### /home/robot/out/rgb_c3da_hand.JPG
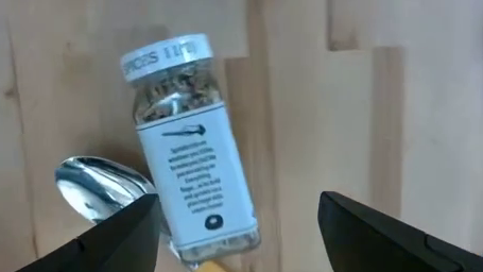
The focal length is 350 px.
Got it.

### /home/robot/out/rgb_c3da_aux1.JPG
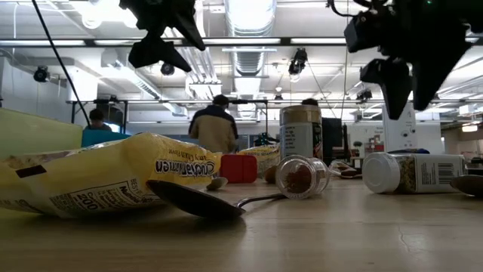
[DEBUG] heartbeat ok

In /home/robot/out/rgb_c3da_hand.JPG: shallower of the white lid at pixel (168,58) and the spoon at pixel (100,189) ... white lid
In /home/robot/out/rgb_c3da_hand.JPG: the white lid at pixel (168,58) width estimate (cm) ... 1.1
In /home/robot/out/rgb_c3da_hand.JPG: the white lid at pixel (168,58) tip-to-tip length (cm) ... 4.1
